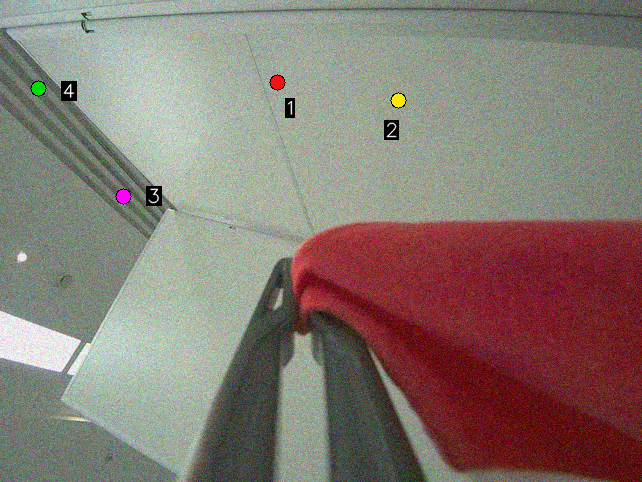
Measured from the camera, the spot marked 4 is 152 cm away.
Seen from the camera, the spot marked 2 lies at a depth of 63 cm.
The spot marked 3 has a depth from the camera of 217 cm.
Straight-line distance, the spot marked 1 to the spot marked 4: 165 cm.
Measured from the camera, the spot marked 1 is 68 cm away.
